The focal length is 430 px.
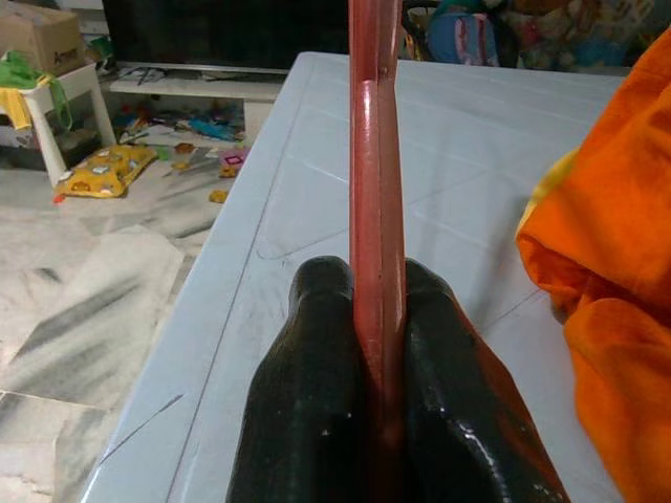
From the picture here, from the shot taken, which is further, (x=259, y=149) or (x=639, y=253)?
(x=259, y=149)

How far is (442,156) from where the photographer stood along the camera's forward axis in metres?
0.416

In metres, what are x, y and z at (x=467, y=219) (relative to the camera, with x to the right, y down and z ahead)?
(0.096, -0.024, 0.323)

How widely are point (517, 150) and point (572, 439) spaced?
33.2 centimetres

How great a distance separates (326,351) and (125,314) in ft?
4.204

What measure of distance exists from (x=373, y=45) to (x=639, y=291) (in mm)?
177

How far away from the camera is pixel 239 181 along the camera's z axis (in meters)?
0.350

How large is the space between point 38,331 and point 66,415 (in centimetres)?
30.5

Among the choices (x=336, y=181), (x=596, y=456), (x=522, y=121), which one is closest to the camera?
(x=596, y=456)

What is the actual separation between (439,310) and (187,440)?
0.478 feet

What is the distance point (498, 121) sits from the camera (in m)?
0.518

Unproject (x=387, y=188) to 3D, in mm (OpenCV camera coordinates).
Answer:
(9, -12, 79)

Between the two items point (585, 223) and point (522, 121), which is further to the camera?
point (522, 121)

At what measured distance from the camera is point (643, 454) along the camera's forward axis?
16.7 centimetres

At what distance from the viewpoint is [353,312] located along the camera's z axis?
70mm

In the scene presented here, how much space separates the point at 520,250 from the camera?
10.89 inches

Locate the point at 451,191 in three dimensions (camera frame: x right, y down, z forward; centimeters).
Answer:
(9.3, -5.0, 35.8)

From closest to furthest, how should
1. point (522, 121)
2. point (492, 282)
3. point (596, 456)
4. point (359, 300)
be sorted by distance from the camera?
point (359, 300), point (596, 456), point (492, 282), point (522, 121)

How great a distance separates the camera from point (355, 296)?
7.1cm

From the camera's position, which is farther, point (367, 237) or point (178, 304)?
point (178, 304)

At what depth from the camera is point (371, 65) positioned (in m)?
0.089

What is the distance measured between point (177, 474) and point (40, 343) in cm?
118.2

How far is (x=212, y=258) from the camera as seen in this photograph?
0.267 meters
